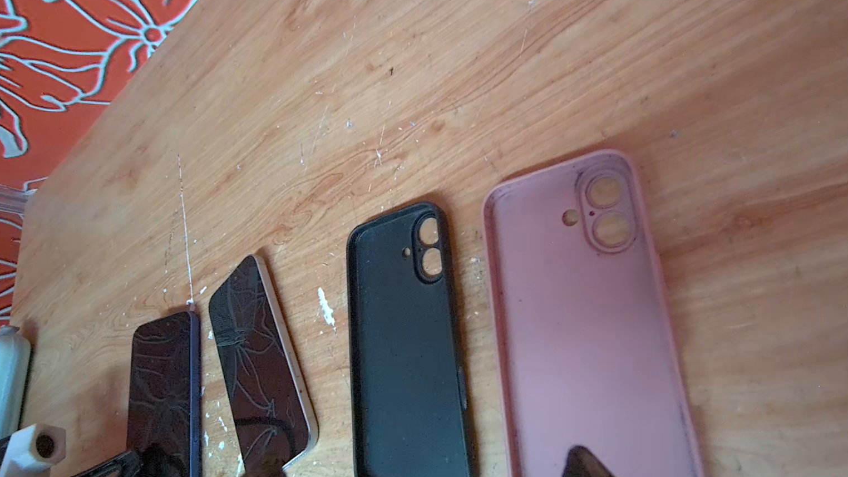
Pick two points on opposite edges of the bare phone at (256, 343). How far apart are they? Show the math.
Physical size ≈ 14.5 cm
Edges: (238, 265), (285, 465)
Size in pixels = √((285 - 238)² + (465 - 265)²) = 205 px
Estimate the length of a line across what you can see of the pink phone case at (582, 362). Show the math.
Physical size ≈ 7.5 cm
Edges: (502, 379), (674, 343)
Size in pixels = √((674 - 502)² + (379 - 343)²) = 176 px
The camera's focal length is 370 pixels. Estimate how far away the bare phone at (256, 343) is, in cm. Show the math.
Depth = focal length × physical size / size in pixels = 370 × 14.5 / 205 = 26.2 cm
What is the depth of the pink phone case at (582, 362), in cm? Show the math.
Depth = focal length × physical size / size in pixels = 370 × 7.5 / 176 = 15.8 cm
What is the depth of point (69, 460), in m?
0.428
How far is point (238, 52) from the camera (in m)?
0.385
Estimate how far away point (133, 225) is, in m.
0.444
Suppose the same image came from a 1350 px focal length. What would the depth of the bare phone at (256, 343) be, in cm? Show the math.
Depth = focal length × physical size / size in pixels = 1350 × 14.5 / 205 = 95.5 cm
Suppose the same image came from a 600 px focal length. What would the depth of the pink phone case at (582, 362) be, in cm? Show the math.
Depth = focal length × physical size / size in pixels = 600 × 7.5 / 176 = 25.6 cm
